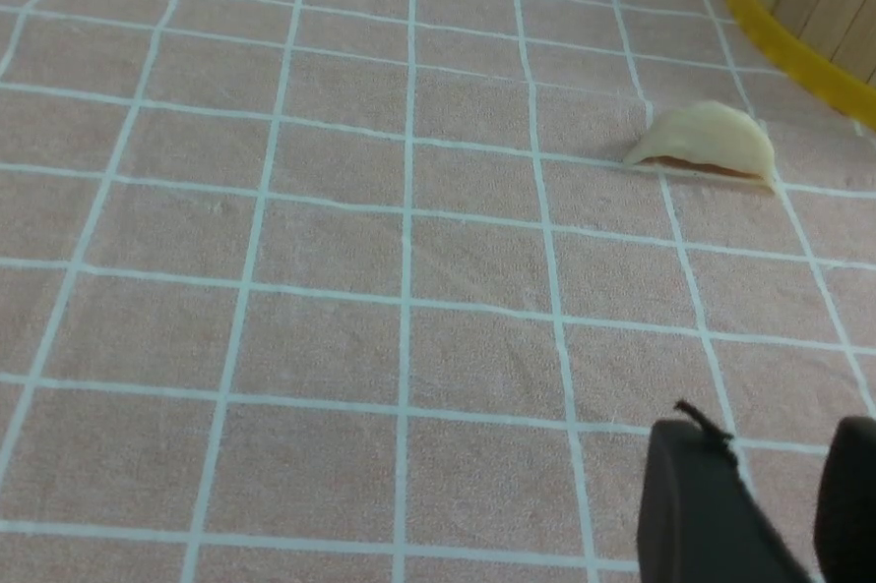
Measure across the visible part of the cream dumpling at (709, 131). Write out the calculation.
True size: about 2.6 cm
Endpoints: (702, 168), (715, 101)
Size in the image = sqrt((715 - 702)^2 + (168 - 101)^2) = 68 px
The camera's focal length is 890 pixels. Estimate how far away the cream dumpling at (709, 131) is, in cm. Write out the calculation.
Depth = focal length * true size / size in the image = 890 * 2.6 / 68 = 34.0 cm
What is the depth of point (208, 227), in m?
0.274
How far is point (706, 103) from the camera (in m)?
0.335
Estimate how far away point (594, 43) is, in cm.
38.4
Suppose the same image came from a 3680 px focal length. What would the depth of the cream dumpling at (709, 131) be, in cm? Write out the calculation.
Depth = focal length * true size / size in the image = 3680 * 2.6 / 68 = 140.7 cm
